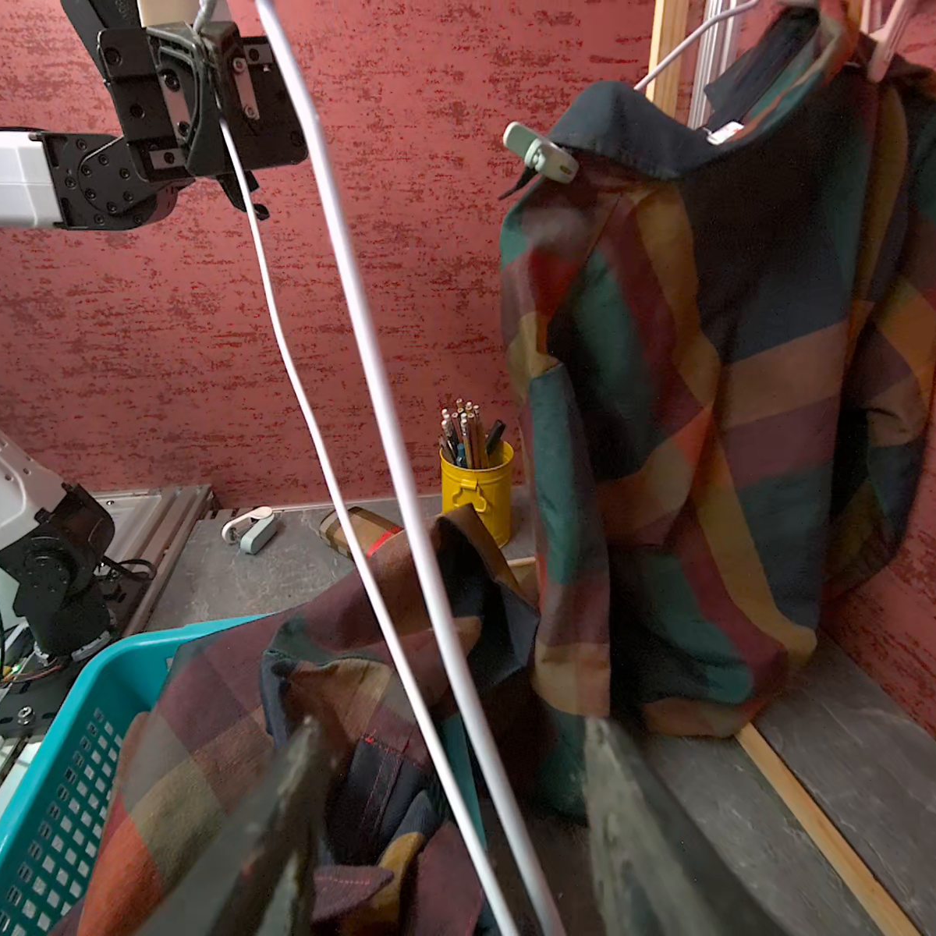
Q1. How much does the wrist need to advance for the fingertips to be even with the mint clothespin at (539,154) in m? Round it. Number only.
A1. 0.28

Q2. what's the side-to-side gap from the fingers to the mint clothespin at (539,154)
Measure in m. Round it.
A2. 0.05 to the right

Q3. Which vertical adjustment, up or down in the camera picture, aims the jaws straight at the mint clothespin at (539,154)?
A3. up

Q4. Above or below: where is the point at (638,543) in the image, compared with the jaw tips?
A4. above

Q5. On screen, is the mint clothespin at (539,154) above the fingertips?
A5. yes

